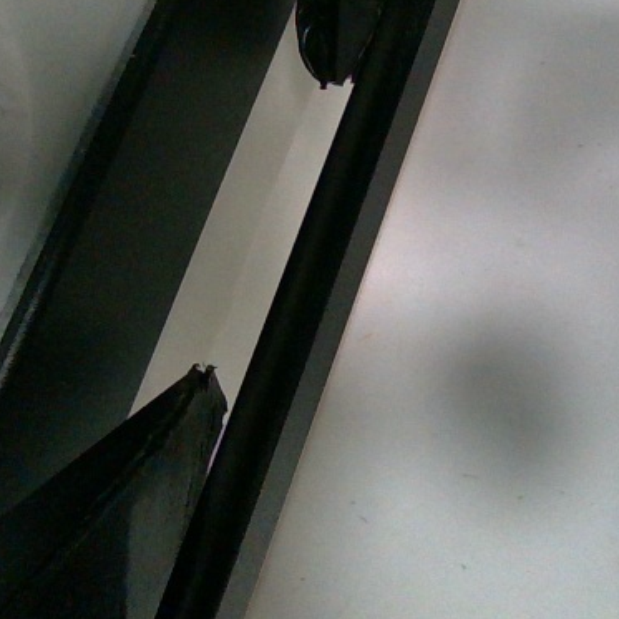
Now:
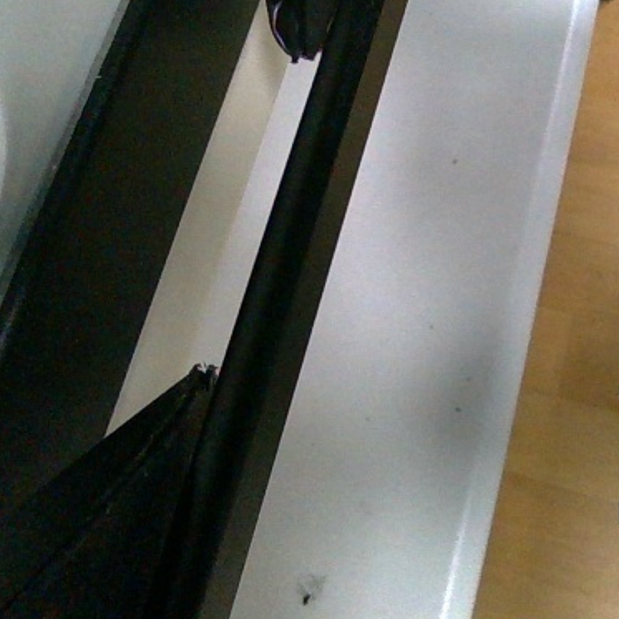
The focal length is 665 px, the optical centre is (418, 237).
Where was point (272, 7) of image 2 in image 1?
moved
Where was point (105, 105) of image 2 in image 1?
moved
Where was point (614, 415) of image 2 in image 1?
out of view
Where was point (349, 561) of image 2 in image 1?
out of view
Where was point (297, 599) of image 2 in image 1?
out of view
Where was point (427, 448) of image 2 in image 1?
out of view
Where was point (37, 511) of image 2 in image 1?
on the gripper
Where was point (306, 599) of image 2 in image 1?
out of view
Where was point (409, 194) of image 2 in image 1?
out of view
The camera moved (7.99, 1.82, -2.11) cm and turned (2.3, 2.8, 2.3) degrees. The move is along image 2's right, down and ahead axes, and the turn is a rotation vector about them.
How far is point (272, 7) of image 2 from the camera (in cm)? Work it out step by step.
Match in image 1: it moved, so can't triangulate
Depth ≈ 10.6 cm
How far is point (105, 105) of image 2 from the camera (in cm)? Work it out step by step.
Match in image 1: it moved, so can't triangulate
Depth ≈ 9.1 cm
